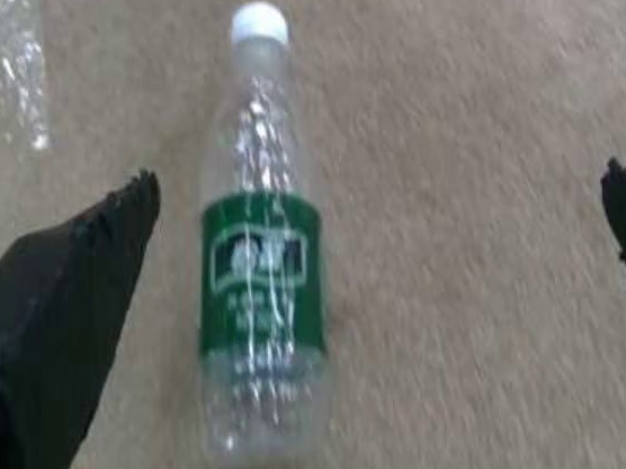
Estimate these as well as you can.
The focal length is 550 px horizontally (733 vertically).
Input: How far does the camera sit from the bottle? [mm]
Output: The distance between the lens and the bottle is 232 millimetres.
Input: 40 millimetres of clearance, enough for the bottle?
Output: No.
